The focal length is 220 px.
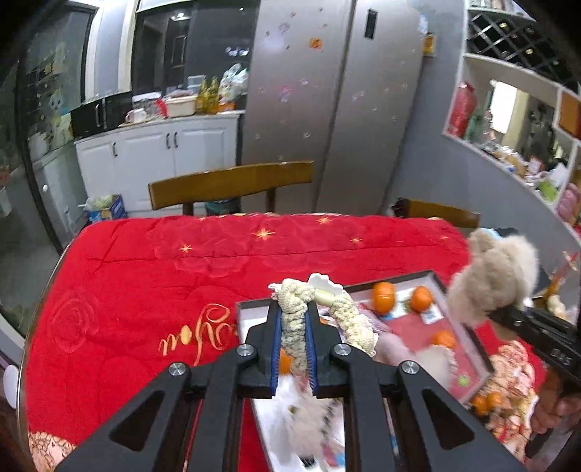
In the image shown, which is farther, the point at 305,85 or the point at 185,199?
the point at 305,85

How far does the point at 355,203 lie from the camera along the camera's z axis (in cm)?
134.3

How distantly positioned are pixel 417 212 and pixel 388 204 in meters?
0.81

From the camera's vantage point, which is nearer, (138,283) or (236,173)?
(138,283)

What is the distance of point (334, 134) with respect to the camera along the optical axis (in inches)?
40.35

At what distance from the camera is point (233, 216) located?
41.3 centimetres

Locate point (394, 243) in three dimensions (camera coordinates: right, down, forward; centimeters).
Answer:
(21.1, -1.0, 41.9)

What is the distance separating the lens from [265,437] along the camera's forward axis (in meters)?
0.16

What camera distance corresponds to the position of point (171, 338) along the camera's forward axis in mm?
221

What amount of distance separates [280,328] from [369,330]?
5.3 cm

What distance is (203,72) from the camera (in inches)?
48.14

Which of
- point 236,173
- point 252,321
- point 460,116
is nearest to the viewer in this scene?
point 252,321

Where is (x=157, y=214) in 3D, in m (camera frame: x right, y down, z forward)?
(-1.053, -0.273, 1.511)

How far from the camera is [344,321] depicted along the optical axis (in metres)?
0.12

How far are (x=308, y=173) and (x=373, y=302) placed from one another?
50.9cm

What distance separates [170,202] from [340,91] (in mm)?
927

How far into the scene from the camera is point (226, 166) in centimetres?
144.0
